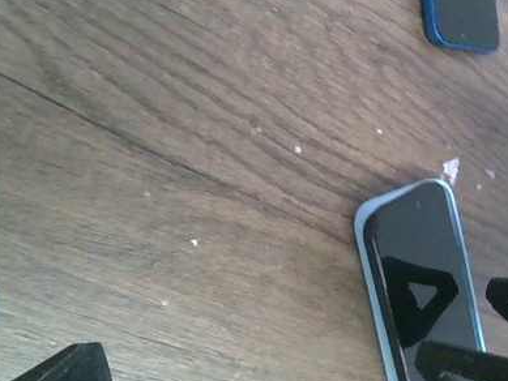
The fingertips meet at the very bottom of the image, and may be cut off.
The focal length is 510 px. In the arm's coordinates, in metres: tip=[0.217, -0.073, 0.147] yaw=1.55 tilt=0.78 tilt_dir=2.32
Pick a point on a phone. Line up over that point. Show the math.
Phone: at (409, 238)
Spot straight below the gripper: (117, 291)
Error right in the image: about 0.155 m
Error up in the image: about 0.018 m
Image right, in the arm's axes = (cos(yaw), sin(yaw)) = (cos(1.55), sin(1.55)) = (0.021, 1.000)
Image up, in the arm's axes = (-sin(yaw), cos(yaw)) = (-1.000, 0.021)
Move = error right * image right + error up * image up = 0.155 * (0.021, 1.000) + 0.018 * (-1.000, 0.021) = (-0.015, 0.155) m
Target = tip + move = (0.217, -0.073) + (-0.015, 0.155) = (0.202, 0.082) m
Length of the move = sqrt((-0.015)^2 + 0.155^2) = 0.156 m
Already lined up (within 0.02 m)? 0.156 >= 0.02, so no
